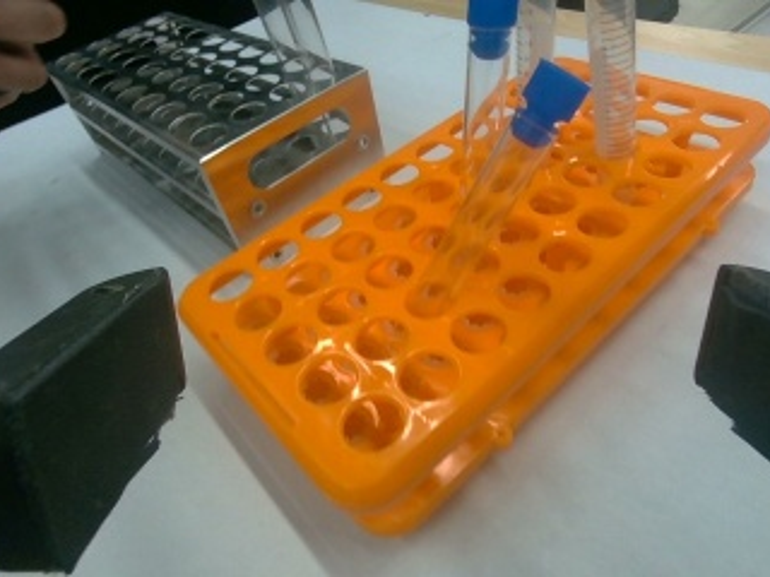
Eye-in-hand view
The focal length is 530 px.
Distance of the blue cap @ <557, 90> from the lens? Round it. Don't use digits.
five inches

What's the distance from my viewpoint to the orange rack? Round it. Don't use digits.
six inches

